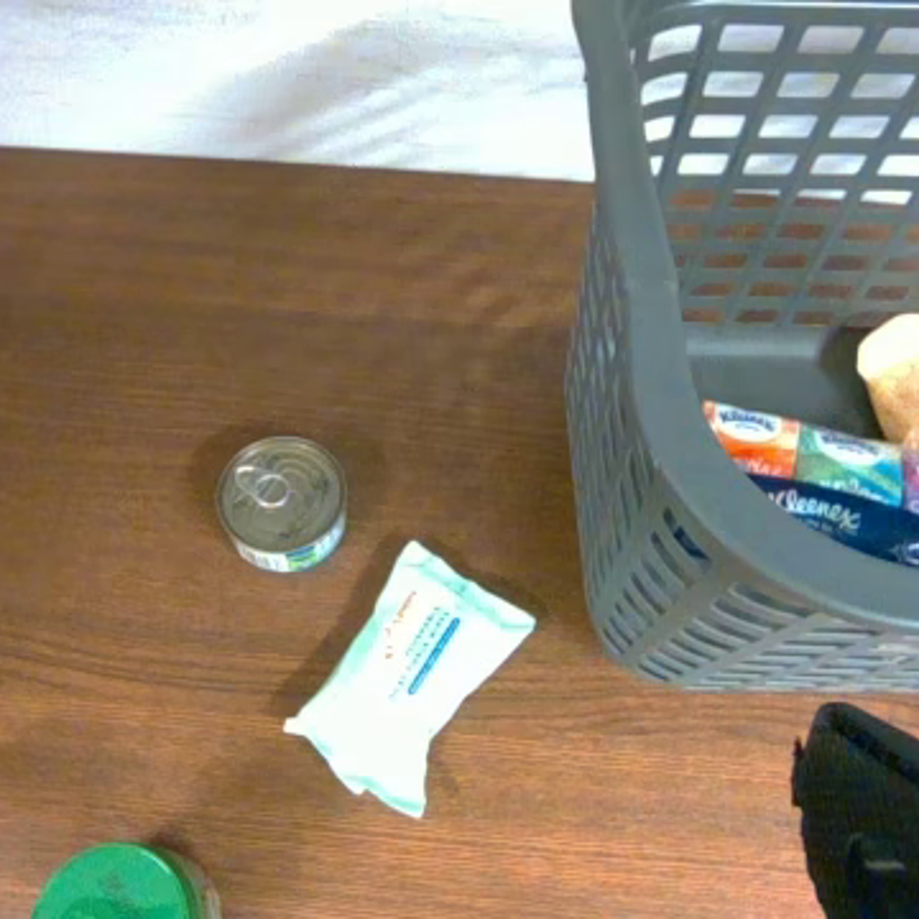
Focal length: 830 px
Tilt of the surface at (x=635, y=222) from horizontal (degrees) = 6
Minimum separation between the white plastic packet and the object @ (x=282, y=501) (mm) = 34
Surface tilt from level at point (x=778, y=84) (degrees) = 87
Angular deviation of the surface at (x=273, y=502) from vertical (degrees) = 86
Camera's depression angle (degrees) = 61
